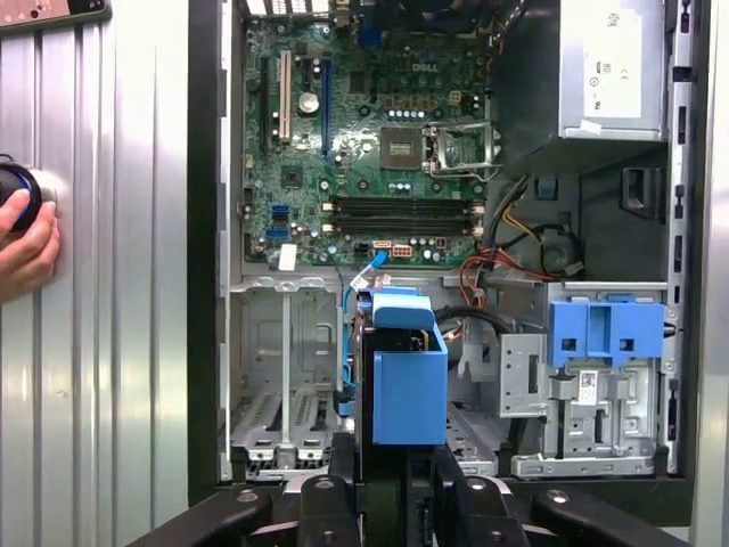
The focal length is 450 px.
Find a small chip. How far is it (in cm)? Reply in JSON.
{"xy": [401, 145], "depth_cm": 45.3}
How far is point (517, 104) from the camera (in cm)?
39.7
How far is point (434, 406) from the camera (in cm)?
12.2
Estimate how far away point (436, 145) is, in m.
0.450
